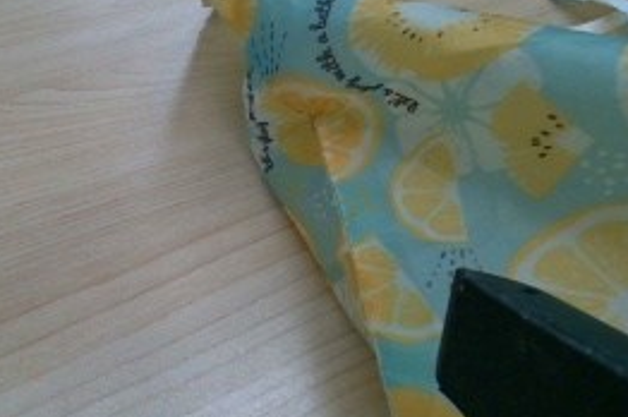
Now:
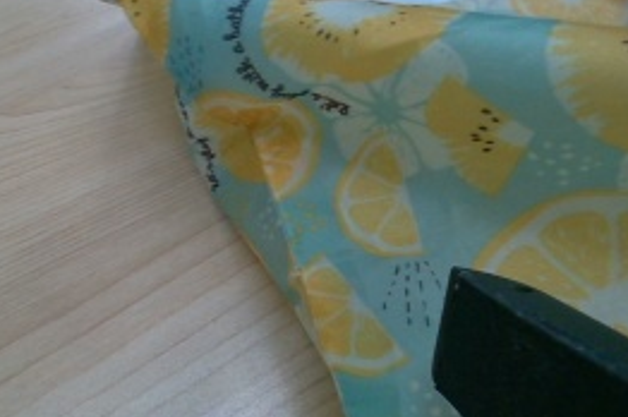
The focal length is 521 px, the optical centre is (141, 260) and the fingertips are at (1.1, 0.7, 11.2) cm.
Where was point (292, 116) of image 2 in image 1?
[358, 108]
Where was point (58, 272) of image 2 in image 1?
[103, 240]
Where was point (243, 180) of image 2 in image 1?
[300, 163]
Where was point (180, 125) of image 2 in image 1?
[241, 110]
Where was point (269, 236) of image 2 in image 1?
[322, 214]
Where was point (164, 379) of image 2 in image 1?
[201, 353]
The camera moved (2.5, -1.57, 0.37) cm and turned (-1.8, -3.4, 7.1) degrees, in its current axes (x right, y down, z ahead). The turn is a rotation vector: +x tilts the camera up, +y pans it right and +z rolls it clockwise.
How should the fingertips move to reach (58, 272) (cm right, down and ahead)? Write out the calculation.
In image 1: (103, 240)
Lens distortion: small
With the camera's turn undone = (103, 240) rotated by (1.8, 3.4, -7.1) degrees = (131, 227)
Disparity in x = 131 - 58 = 73 px
Pixels from centre = 131 - 141 = -10 px
Depth = (focal length * move right - pixels from centre * move ahead) / disparity = (521 * 2.5 - (-10) * 0.37) / 73 = (1302.5 - (-3.7)) / 73 = 1306.2 / 73 = 17.9 cm
Right of the camera = (x - centre x) * depth / focal length = (58 - 141) * 17.9 / 521 = -2.9 cm
Down from the camera = (y - centre y) * depth / focal length = (272 - 260) * 17.9 / 521 = 0.4 cm
From the fingertips = (right, down, depth) - fingertips = (-2.9, 0.4, 17.9) - (1.1, 0.7, 11.2) = (-4.0, -0.3, 6.7) cm
Would closing now pinch that exact spot? no
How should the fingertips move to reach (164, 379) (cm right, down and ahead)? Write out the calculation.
In image 1: (201, 353)
Lens distortion: small
With the camera's turn undone = (201, 353) rotated by (1.8, 3.4, -7.1) degrees = (242, 327)
Disparity in x = 242 - 164 = 78 px
Pixels from centre = 242 - 141 = 101 px
Depth = (focal length * move right - pixels from centre * move ahead) / disparity = (521 * 2.5 - 101 * 0.37) / 78 = (1302.5 - 37.37) / 78 = 1265.13 / 78 = 16.2 cm
Right of the camera = (x - centre x) * depth / focal length = (164 - 141) * 16.2 / 521 = 0.7 cm
Down from the camera = (y - centre y) * depth / focal length = (379 - 260) * 16.2 / 521 = 3.7 cm
From the fingertips = (right, down, depth) - fingertips = (0.7, 3.7, 16.2) - (1.1, 0.7, 11.2) = (-0.4, 3.0, 5.0) cm
Would closing now pinch that exact spot? no
